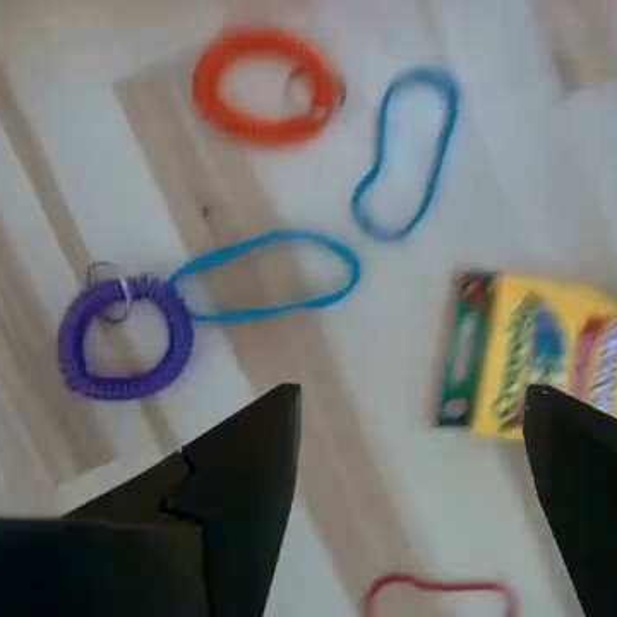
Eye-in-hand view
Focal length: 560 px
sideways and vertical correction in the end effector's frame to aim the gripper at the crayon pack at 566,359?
right: 0.080 meters; down: 0.051 meters

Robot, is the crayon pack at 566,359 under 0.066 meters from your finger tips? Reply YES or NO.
NO

